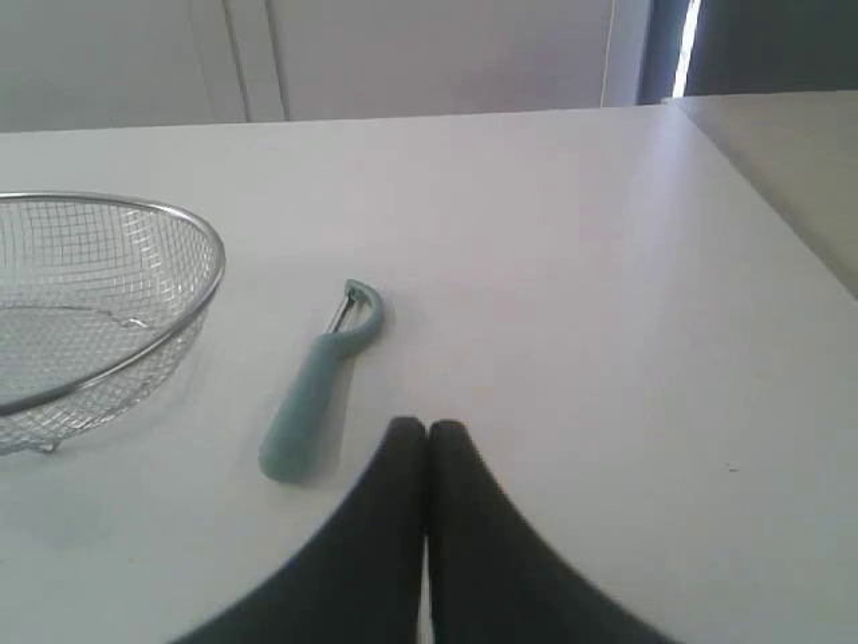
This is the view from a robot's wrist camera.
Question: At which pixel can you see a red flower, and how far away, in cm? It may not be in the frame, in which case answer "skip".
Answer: skip

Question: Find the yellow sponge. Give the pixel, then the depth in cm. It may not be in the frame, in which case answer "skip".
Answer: skip

